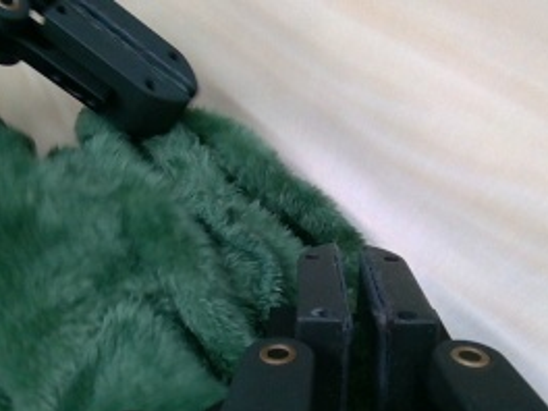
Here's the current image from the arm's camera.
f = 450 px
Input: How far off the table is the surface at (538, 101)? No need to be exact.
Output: 0.00 m
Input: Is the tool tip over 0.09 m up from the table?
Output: no
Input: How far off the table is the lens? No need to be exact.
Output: 0.14 m
